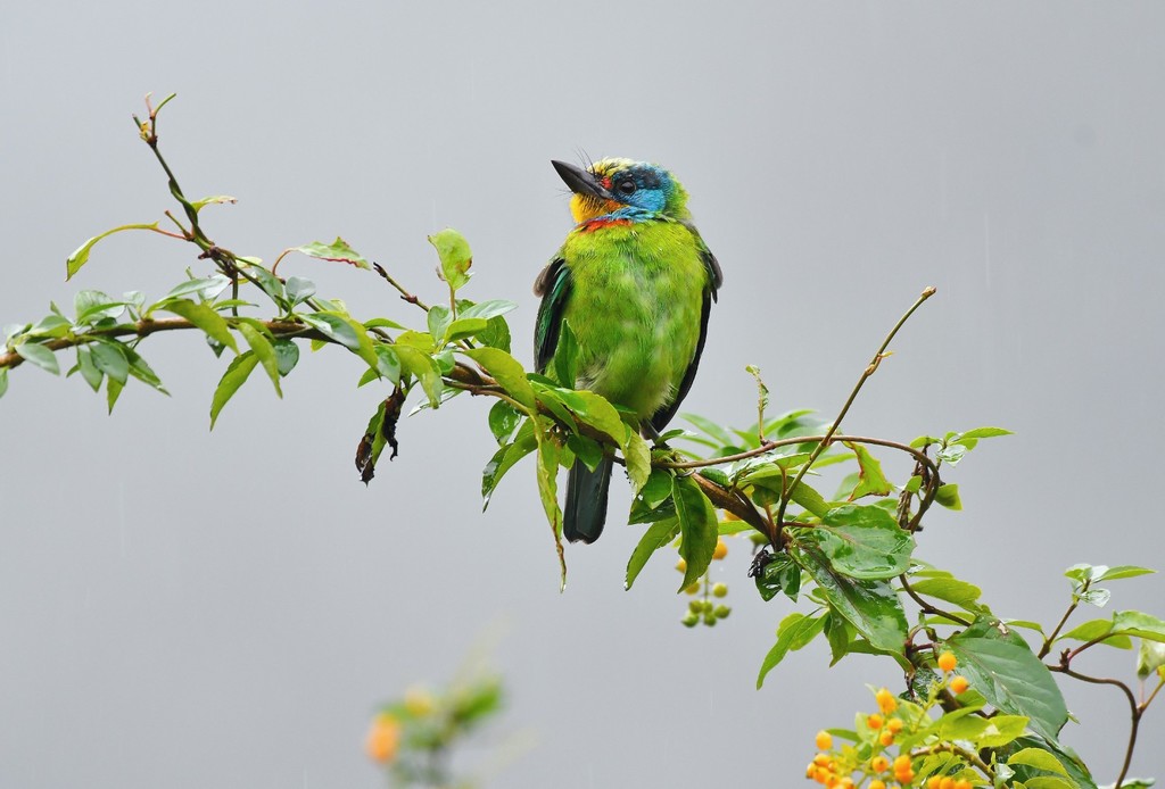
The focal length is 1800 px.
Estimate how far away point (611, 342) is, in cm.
97.3
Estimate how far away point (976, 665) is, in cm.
68.8
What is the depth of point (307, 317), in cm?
63.6
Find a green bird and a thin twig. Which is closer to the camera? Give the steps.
Green bird: pixel (625, 305), depth ≈ 97.5 cm
Thin twig: pixel (848, 403), depth ≈ 70.1 cm
Depths: 70.1 < 97.5
Closer: thin twig
